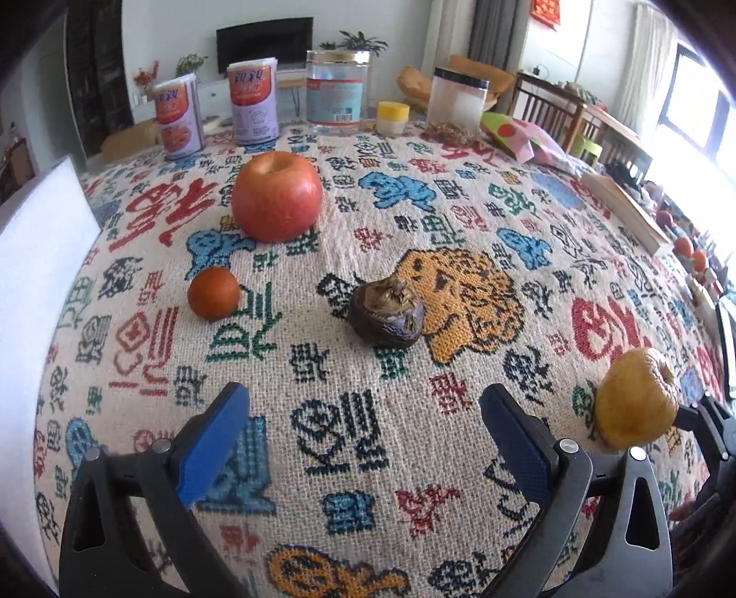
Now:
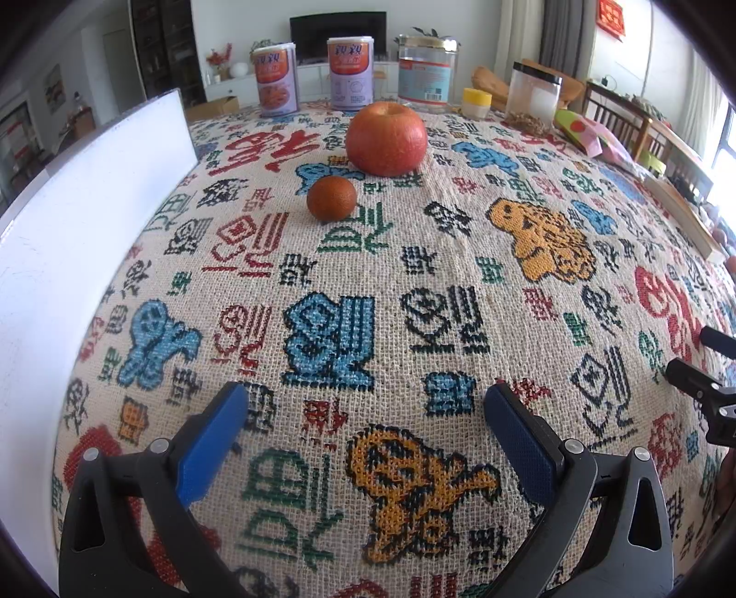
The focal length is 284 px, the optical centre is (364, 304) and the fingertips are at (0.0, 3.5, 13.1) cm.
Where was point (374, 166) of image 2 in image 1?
[262, 234]
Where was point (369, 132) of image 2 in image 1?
[251, 196]
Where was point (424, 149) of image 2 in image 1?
[318, 201]
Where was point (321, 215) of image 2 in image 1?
[205, 317]
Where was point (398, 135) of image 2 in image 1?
[282, 198]
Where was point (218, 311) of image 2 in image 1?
[130, 435]
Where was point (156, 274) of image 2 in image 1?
[73, 387]
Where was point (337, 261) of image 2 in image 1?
[226, 374]
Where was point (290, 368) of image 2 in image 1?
[200, 495]
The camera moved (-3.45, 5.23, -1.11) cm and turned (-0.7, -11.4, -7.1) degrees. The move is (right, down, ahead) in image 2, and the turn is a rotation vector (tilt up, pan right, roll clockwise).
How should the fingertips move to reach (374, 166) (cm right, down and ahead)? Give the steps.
Match in image 1: (262, 234)
Lens distortion: too large to triangulate
Depth ≈ 20.6 cm
Right of the camera ≈ 0.8 cm
Down from the camera ≈ -10.9 cm
Offset = (right, down, depth) - fingertips = (0.8, -10.9, 20.6) - (0.0, 3.5, 13.1) = (0.8, -14.4, 7.5) cm
Between the fingers? no
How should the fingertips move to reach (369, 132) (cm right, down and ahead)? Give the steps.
Match in image 1: (251, 196)
Lens distortion: too large to triangulate
Depth ≈ 18.7 cm
Right of the camera ≈ 0.4 cm
Down from the camera ≈ -13.0 cm
Offset = (right, down, depth) - fingertips = (0.4, -13.0, 18.7) - (0.0, 3.5, 13.1) = (0.4, -16.5, 5.6) cm
Between the fingers? no
